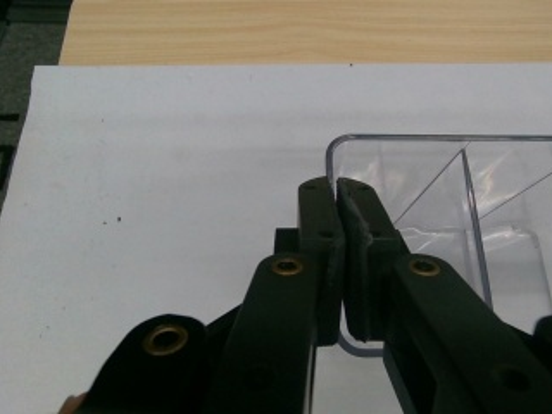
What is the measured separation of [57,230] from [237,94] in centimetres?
12.8

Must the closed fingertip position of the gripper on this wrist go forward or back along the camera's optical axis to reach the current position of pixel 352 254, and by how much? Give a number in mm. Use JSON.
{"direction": "back", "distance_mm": 22}

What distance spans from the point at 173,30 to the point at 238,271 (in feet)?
0.620

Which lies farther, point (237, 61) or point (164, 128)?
point (237, 61)

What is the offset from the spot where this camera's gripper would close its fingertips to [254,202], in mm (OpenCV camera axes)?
(-31, -4, 103)

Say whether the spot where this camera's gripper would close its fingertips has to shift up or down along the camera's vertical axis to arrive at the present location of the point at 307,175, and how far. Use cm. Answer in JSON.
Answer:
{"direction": "up", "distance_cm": 2.1}

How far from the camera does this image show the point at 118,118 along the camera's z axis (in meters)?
0.235

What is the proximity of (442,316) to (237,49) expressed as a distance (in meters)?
0.256

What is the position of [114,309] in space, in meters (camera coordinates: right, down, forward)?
(-0.082, 0.053, 0.199)

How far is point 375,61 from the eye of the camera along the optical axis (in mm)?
263

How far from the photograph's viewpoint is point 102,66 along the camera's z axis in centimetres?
24.7

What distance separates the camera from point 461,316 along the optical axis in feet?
0.194

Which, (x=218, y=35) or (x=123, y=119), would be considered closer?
(x=123, y=119)

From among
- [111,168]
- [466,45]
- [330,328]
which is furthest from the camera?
[466,45]

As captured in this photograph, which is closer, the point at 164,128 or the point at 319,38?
the point at 164,128

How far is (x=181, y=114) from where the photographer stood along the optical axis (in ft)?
0.766

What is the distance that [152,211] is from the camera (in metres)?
0.215

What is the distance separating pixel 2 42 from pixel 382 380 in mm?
1322

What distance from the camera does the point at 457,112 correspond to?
22.4 cm

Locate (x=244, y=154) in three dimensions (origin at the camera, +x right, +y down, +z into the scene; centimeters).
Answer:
(-1.8, -3.1, 22.3)

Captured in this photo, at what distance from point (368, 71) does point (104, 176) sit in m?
0.173

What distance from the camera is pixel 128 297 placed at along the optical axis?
0.657 feet

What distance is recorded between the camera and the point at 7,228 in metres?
0.215

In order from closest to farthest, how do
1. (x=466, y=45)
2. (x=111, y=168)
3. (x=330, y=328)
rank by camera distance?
(x=330, y=328), (x=111, y=168), (x=466, y=45)

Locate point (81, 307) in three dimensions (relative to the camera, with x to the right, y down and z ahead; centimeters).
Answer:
(-9.9, 5.2, 20.0)

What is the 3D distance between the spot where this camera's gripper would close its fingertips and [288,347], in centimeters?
6.0

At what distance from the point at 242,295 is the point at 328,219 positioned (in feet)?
0.388
